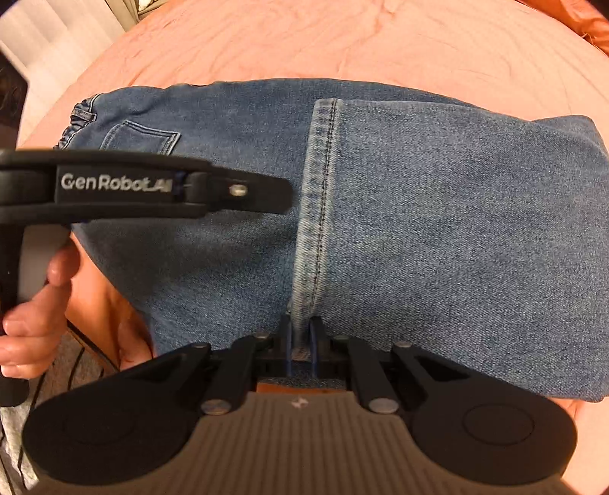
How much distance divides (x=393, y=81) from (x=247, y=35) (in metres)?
0.267

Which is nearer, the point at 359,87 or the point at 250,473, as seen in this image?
the point at 250,473

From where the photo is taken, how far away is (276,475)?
0.123 ft

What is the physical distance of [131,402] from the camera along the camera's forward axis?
5.1 cm

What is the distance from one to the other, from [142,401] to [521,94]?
40.0 centimetres

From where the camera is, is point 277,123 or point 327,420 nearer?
point 327,420

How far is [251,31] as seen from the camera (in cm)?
34.7

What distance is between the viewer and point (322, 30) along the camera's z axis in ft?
1.008

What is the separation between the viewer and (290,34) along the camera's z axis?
0.316 m

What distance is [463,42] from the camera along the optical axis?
0.855 feet

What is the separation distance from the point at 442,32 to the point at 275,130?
0.328 meters

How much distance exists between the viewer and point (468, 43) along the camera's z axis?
0.259 meters

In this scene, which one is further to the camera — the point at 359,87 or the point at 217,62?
the point at 217,62

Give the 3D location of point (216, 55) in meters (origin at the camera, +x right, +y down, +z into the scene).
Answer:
(-0.133, -0.299, 0.331)

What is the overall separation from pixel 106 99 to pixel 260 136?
0.255 m

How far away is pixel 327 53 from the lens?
27.7 centimetres

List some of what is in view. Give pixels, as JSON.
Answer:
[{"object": "stitched hem", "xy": [316, 213]}]

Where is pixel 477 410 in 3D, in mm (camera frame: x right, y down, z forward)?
(39, 35, 49)
